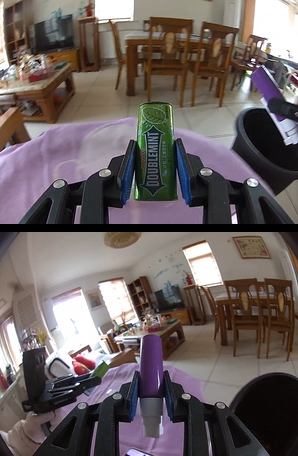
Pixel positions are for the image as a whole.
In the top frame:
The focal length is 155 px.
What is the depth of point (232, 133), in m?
1.539
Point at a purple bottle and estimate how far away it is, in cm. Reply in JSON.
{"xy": [268, 88], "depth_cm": 15.4}
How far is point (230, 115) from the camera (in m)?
1.850
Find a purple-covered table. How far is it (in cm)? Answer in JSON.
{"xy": [46, 176], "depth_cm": 21.8}
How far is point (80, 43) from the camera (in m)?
2.774
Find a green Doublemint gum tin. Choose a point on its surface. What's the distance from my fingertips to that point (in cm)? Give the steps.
Where the fingertips would meet: pixel (155, 147), depth ≈ 13.1 cm
Green Doublemint gum tin: pixel (155, 152), depth ≈ 10.9 cm
Forward = object depth − fingertip depth = 10.9 − 13.1 = -2.2 cm
Right of the fingertips ≈ 0.0 cm
Down from the fingertips ≈ -0.2 cm
Distance = √(forward² + right² + down²) = √((-2.2)² + 0.0² + (-0.2)²) = 2.2 cm
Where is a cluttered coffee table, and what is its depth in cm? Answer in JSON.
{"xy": [26, 87], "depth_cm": 125.8}
